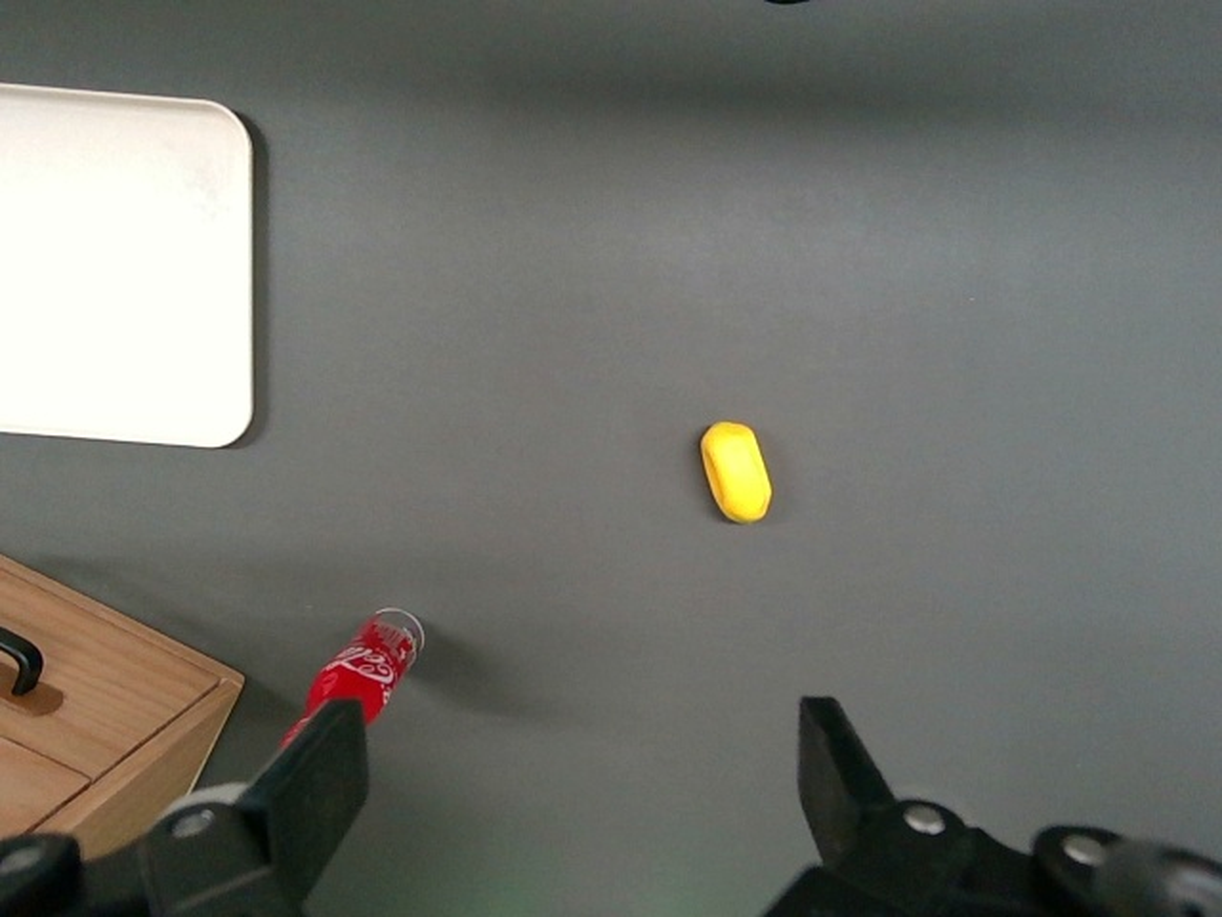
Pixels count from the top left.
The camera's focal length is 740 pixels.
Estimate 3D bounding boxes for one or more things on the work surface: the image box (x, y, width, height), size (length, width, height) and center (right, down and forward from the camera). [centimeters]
1. yellow object: [701, 422, 70, 101], [8.0, 4.5, 4.6], [9.8, 0.9, 58.5] cm

